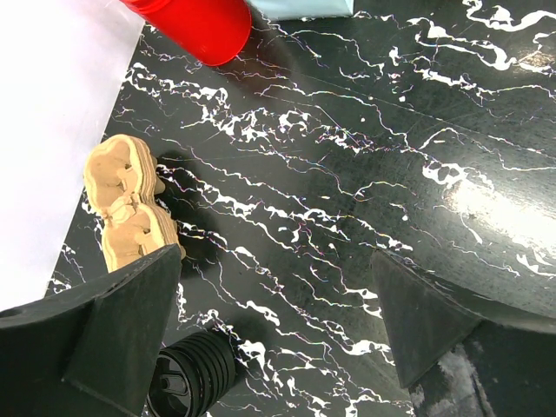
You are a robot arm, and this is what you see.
### Compare the depth of the point at column 277, row 244 and the point at column 479, row 310; which is closer to the camera? Format: JSON
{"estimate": "point at column 479, row 310"}

### Estimate the distance between the camera and the point at column 18, row 110. (Unit: millimeters) Format: JSON
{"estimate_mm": 463}

### Which one's further back, the point at column 532, row 132 or the point at column 55, row 134? Format: JSON
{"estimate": "point at column 55, row 134"}

### If I'm looking through this camera, how far away is the point at column 331, row 115 in millimeters? Format: JSON
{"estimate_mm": 421}

